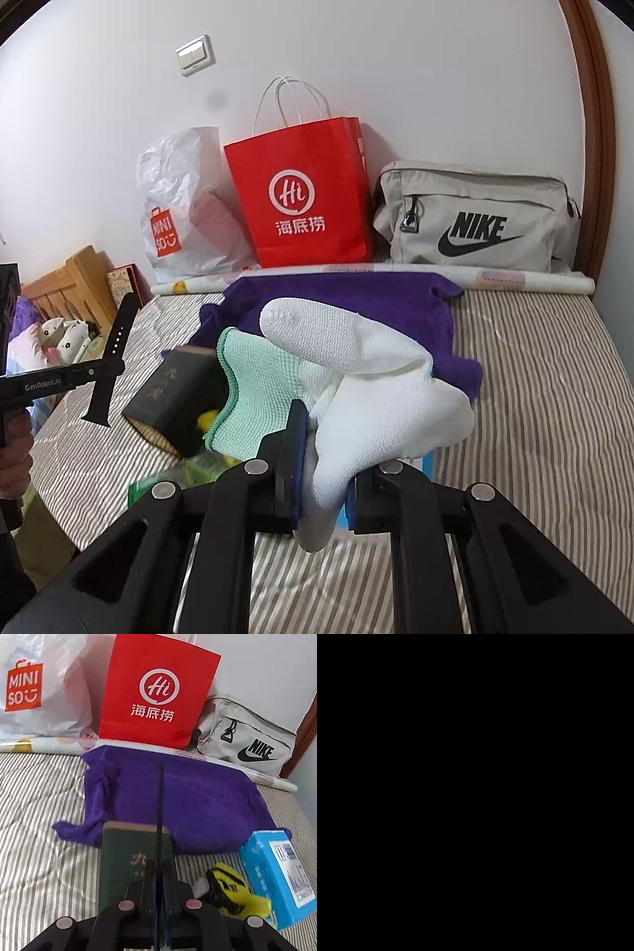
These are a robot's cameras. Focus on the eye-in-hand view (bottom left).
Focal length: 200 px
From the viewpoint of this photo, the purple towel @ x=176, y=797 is 0.362 m away.
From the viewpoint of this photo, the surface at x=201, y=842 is 0.266 m away.
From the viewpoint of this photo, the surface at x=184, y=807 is 0.349 m away.
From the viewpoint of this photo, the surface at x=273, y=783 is 0.522 m away.
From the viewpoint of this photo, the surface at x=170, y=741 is 0.480 m away.
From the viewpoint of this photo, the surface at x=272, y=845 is 0.259 m away.
